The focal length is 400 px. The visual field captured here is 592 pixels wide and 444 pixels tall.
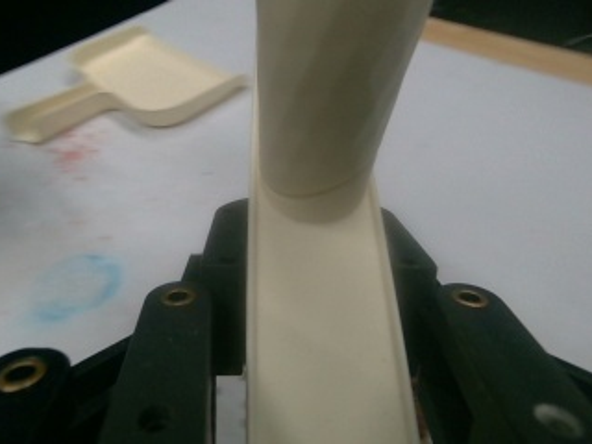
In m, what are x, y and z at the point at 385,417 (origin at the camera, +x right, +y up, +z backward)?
(0.014, -0.031, -0.065)

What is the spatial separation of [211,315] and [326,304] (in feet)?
0.07

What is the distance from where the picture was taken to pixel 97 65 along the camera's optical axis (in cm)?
40.3

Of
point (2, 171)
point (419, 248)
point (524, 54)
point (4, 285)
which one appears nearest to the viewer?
point (419, 248)

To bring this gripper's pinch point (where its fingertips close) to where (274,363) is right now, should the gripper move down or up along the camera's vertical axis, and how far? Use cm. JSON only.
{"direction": "down", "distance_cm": 1.8}

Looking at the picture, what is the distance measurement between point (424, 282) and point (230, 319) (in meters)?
0.04

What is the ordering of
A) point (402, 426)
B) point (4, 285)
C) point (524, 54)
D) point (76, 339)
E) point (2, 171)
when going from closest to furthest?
point (402, 426) → point (76, 339) → point (4, 285) → point (2, 171) → point (524, 54)

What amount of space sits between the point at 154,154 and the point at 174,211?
0.223ft

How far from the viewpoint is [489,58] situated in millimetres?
394

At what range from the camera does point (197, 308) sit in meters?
0.07

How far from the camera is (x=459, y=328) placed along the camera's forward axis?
2.58 inches

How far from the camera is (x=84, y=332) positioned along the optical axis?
0.21m

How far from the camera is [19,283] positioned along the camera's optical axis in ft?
0.76

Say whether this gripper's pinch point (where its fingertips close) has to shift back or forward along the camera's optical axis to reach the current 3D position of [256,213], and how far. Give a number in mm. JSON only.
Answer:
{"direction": "back", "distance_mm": 24}

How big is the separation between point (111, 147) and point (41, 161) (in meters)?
0.06

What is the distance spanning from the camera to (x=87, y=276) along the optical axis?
23.4cm

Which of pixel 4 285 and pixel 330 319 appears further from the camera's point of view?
pixel 4 285

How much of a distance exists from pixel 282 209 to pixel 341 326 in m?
0.03

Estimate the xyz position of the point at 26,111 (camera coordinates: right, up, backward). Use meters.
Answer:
(-0.223, 0.091, -0.316)

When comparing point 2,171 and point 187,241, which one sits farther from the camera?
point 2,171

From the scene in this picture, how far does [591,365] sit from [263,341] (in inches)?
7.80

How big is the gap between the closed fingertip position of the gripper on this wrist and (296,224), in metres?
0.03

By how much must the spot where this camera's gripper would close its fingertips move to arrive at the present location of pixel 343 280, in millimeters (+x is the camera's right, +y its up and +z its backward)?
(8, -5, 33)

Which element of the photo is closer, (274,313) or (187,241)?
(274,313)

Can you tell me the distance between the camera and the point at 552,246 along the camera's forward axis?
9.64 inches

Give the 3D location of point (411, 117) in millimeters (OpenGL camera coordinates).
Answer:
(94, 85, -334)

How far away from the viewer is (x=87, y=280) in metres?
0.23
